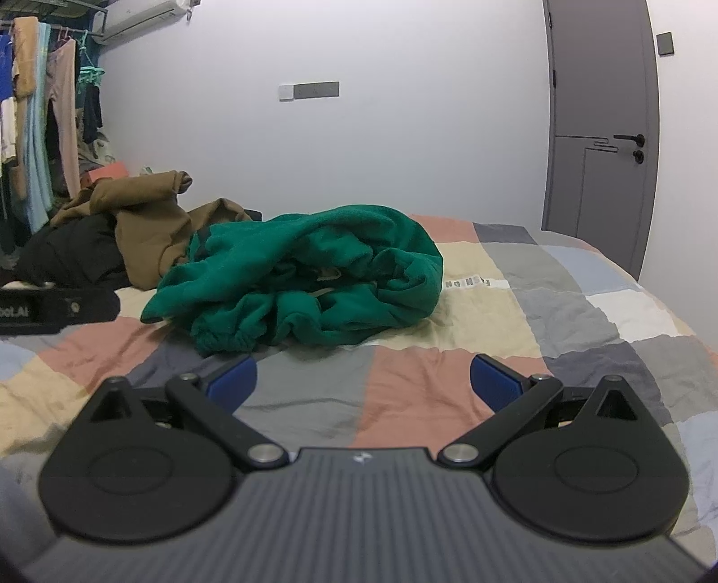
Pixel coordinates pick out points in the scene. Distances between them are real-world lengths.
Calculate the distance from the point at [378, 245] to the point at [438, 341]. Roughly 0.6 feet
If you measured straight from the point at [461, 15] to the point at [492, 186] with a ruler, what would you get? Roughly 3.5 feet
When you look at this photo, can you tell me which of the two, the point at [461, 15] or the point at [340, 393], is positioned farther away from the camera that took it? The point at [461, 15]
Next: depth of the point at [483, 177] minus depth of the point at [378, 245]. Roughly 4.1 feet
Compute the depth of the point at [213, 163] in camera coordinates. Roughly 5.8 feet
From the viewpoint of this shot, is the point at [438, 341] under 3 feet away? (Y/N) Y
